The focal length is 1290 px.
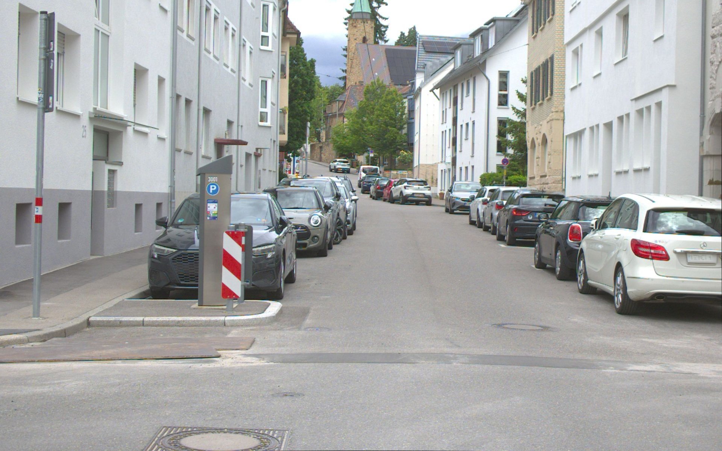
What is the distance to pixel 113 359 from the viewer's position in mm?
11005

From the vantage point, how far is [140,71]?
79.6 feet

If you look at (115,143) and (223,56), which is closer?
(115,143)

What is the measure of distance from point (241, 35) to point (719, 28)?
1608cm

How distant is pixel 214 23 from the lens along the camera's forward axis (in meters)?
33.9

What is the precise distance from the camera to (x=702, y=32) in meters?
29.3

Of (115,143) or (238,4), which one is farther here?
(238,4)

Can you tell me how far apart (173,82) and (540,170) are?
111 ft

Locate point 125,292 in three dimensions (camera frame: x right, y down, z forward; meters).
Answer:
(-3.05, 0.93, 16.82)

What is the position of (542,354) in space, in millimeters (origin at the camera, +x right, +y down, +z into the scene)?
(1717, 1244, 12061)

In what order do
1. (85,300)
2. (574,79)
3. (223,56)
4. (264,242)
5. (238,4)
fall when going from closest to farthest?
(264,242) → (85,300) → (223,56) → (238,4) → (574,79)

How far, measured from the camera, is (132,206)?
2387cm

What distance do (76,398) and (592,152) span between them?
119ft

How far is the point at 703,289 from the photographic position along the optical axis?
51.8ft

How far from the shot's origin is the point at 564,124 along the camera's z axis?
5172cm

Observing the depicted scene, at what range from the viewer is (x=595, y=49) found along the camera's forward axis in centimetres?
4251

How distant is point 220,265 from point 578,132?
32.7 metres

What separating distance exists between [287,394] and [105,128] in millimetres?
13114

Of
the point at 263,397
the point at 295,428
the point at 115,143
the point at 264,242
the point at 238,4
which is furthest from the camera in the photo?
the point at 238,4

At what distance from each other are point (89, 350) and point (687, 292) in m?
7.70

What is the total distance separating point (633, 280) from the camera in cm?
1652

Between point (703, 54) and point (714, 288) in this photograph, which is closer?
point (714, 288)

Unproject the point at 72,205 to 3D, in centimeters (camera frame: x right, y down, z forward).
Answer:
(-448, -25, 2015)
